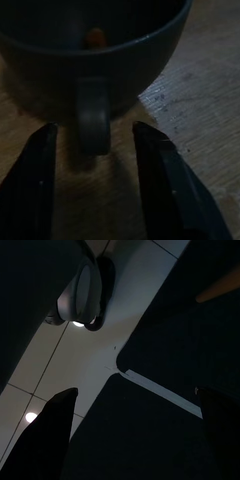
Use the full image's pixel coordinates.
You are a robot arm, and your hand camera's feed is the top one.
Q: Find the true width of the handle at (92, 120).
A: 12 millimetres.
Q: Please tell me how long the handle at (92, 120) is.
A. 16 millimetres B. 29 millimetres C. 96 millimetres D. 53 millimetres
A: B
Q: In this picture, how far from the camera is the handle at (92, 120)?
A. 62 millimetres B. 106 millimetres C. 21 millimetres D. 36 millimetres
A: B
